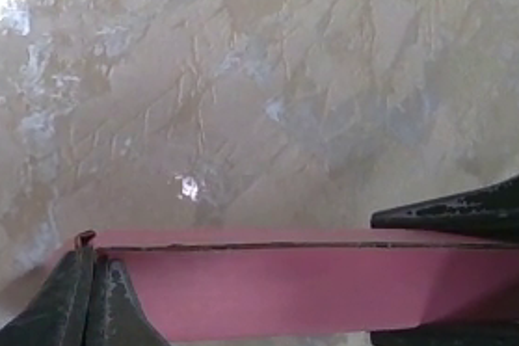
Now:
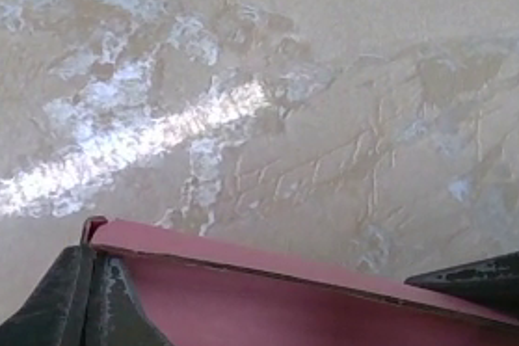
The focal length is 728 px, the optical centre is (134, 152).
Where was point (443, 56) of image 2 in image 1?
out of view
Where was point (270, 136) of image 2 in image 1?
[97, 97]
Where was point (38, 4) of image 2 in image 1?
out of view
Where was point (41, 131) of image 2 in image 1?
out of view
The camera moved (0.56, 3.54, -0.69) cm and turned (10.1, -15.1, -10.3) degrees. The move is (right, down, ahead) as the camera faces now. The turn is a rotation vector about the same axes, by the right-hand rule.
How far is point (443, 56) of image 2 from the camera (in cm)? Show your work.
In image 1: out of view, so can't triangulate
Depth ≈ 28.1 cm
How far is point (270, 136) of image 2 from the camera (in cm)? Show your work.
In image 1: (97, 97)
Lens distortion: small
Corrected for the turn = (97, 97) rotated by (-10.1, 15.1, 10.3) degrees = (290, 238)
Parallax in y = 238 − 136 = 102 px
Pixels from centre = 238 − 152 = 86 px
Depth = (focal length × move down − pixels from centre × move ahead) ÷ parallax = (728 × 3.54 − 86 × (-0.69)) ÷ 102 = (2577.12 − (-59.34)) ÷ 102 = 2636.46 ÷ 102 = 25.8 cm
